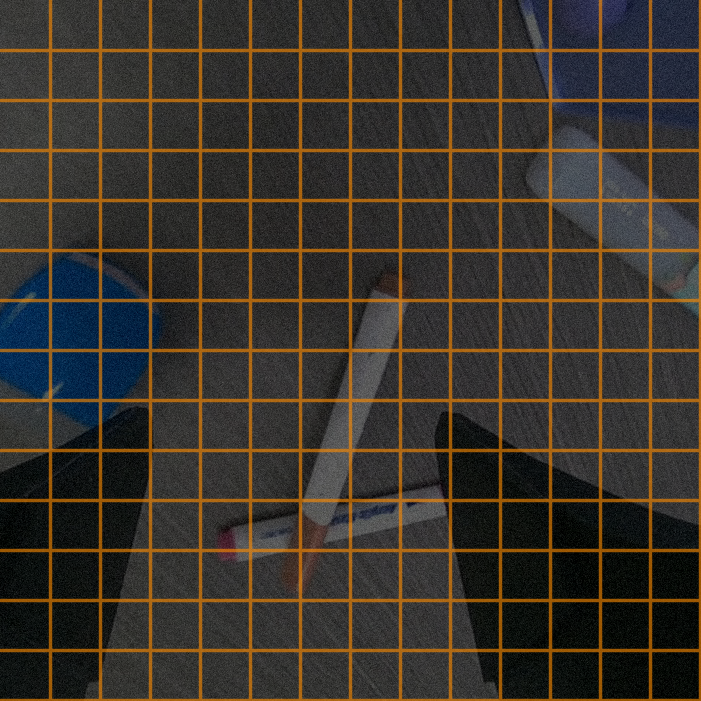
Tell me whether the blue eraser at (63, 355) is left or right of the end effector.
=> left
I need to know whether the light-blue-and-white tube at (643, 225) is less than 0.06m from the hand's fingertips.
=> no
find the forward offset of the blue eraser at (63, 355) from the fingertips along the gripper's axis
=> approx. 0.020m
